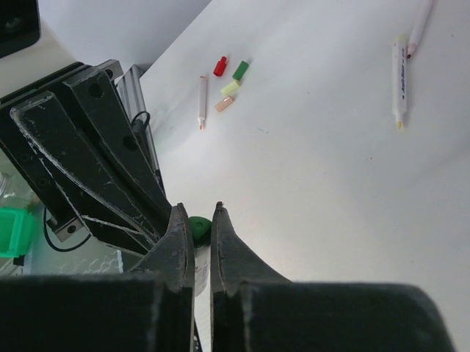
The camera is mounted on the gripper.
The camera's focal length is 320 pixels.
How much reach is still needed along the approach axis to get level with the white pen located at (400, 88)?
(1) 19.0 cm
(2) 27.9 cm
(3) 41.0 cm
1
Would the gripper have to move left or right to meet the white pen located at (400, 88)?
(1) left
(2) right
2
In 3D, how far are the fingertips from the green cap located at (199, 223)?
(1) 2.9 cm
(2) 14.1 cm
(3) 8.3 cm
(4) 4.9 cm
1
